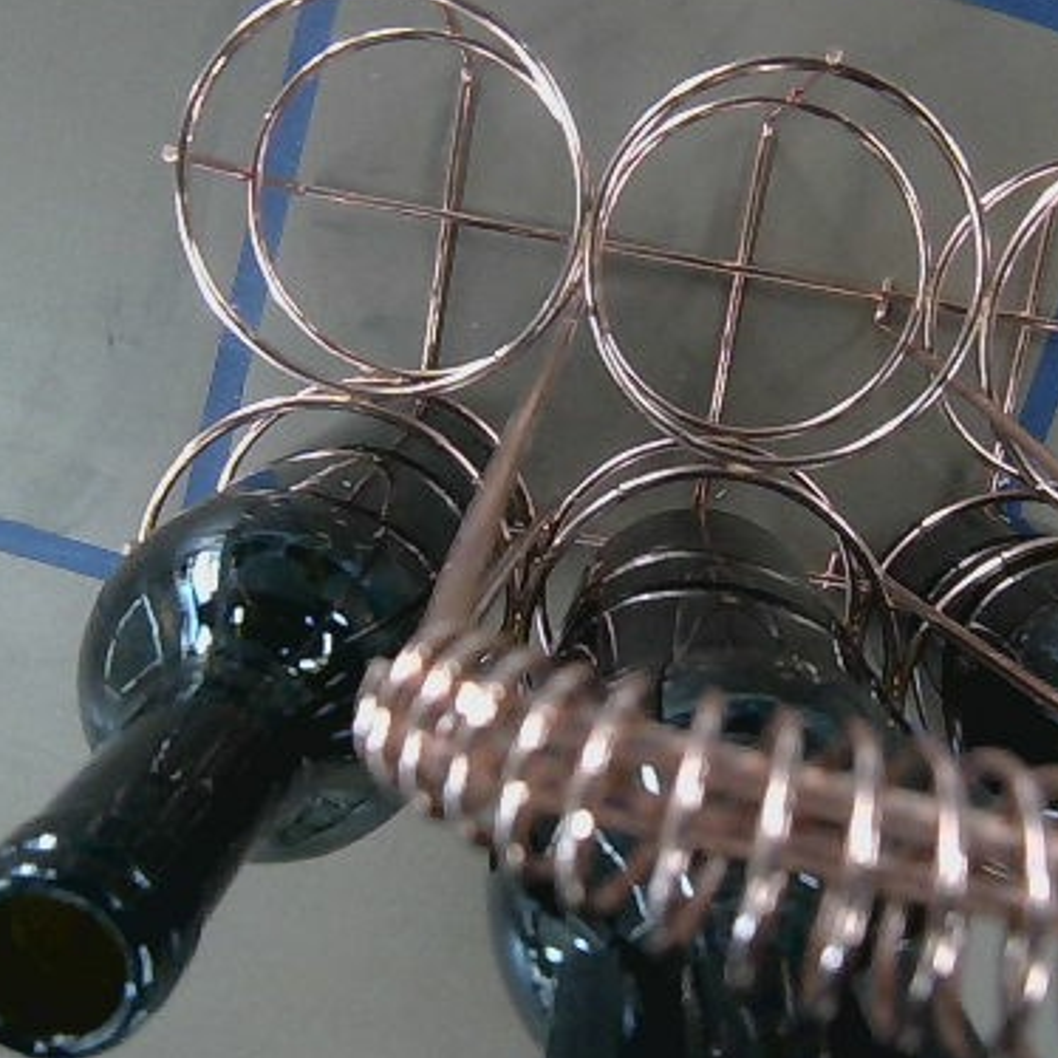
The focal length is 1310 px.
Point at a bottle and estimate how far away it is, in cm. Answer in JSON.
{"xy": [233, 632], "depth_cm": 22.9}
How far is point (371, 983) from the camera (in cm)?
43.5
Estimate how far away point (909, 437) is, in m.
0.396
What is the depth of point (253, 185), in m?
0.366
